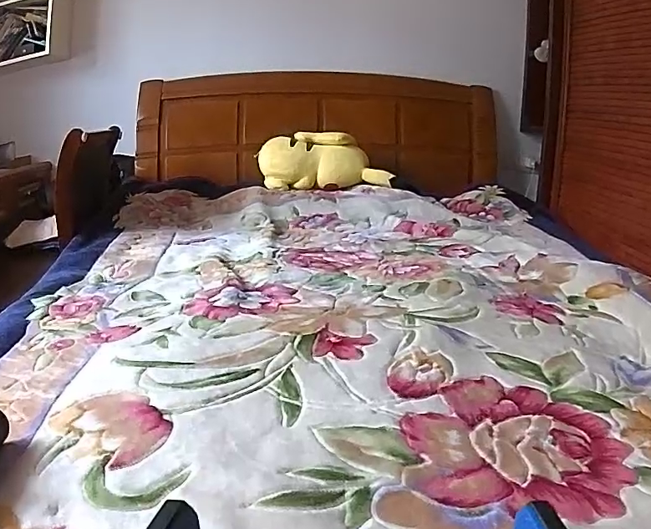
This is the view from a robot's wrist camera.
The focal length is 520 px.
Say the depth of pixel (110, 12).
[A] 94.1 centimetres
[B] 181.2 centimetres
B
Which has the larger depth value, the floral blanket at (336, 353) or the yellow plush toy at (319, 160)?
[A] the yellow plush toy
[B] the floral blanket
A
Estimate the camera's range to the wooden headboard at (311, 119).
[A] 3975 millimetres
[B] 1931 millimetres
B
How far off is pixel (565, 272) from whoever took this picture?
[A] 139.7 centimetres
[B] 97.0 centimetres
B
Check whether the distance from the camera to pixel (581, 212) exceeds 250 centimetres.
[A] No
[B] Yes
A
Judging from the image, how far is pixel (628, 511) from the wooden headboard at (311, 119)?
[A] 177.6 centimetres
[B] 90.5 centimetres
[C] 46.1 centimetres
A
